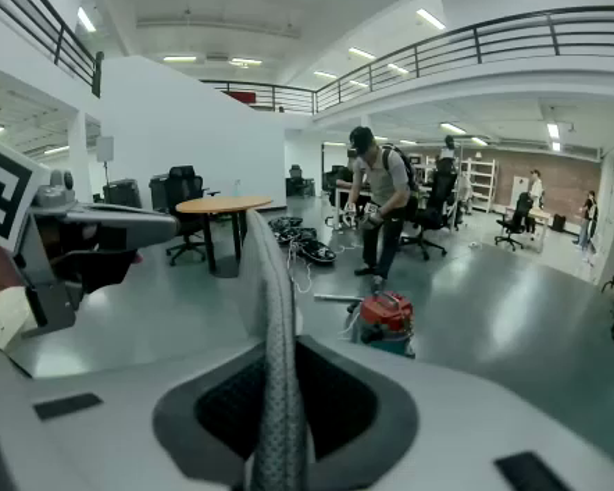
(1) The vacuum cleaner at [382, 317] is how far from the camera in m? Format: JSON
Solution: {"result_m": 0.93}
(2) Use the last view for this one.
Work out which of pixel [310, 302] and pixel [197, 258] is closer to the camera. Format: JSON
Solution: {"result": "pixel [310, 302]"}
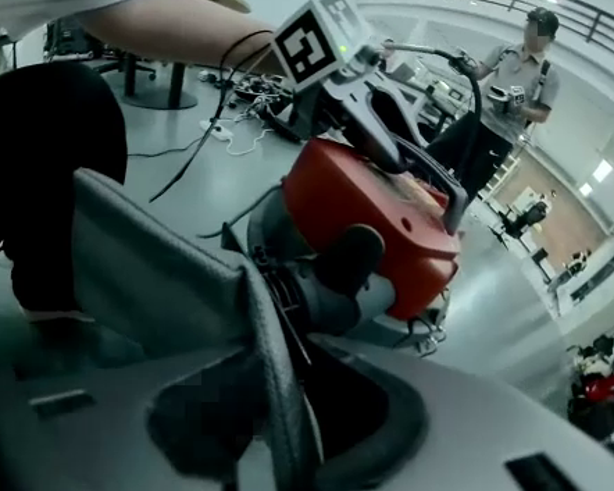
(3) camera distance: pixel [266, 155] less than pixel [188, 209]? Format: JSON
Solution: {"result": false}
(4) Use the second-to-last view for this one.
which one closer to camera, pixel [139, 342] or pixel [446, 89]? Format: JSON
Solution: {"result": "pixel [139, 342]"}
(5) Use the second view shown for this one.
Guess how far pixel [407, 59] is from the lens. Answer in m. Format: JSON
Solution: {"result_m": 2.86}
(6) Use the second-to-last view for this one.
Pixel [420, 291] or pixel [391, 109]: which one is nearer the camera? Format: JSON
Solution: {"result": "pixel [420, 291]"}
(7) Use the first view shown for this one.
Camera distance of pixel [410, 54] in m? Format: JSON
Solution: {"result_m": 3.20}
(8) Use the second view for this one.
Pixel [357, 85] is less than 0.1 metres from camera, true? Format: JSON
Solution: {"result": false}
